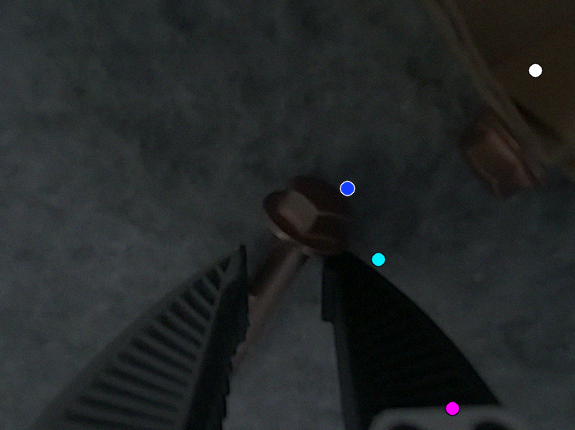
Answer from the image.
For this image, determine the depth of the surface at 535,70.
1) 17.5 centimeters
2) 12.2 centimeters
2
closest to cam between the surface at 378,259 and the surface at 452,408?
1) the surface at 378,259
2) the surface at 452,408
2
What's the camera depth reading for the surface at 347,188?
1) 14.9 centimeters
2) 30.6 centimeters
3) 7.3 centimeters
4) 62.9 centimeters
1
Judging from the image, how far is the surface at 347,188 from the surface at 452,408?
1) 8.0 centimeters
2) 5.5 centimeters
1
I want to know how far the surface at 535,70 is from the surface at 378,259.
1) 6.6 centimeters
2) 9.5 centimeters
1
